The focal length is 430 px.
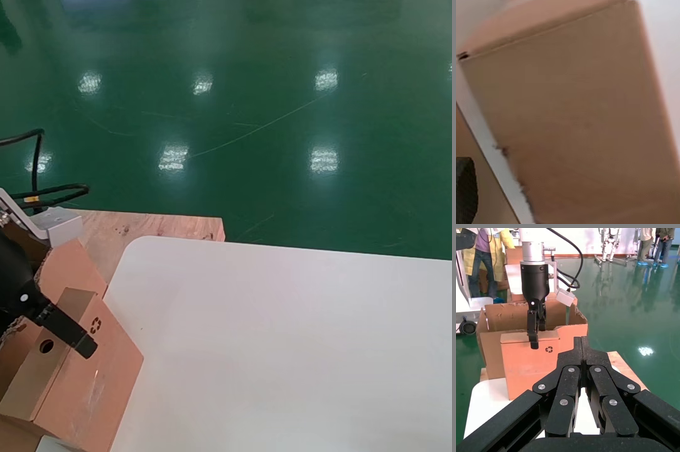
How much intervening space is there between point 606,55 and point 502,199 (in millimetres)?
293

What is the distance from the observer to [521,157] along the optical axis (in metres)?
0.124

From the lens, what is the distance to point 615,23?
110mm

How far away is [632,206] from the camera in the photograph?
0.432 feet

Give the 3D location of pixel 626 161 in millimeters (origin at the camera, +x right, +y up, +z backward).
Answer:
(18, -15, -125)

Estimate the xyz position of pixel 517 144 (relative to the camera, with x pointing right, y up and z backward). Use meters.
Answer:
(-0.014, -0.010, -0.123)

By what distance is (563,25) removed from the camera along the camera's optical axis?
11.0 centimetres

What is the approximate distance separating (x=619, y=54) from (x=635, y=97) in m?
0.013

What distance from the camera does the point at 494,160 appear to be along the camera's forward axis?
37.4cm

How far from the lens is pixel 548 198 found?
130mm

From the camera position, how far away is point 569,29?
110 mm

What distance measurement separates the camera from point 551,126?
121mm

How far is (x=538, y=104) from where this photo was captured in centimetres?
11.8

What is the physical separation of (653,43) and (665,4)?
0.031 m

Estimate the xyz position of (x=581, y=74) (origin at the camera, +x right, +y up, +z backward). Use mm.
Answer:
(4, 10, -115)

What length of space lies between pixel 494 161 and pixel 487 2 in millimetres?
135
